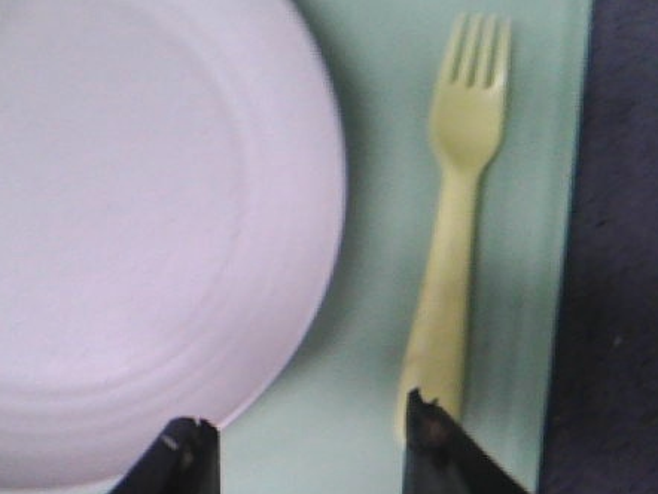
Looking through the camera, the spot at (289, 107) is about 27 cm away.
Looking through the camera, the spot at (602, 351) is about 27 cm away.
Looking through the camera, the spot at (125, 277) is about 27 cm away.
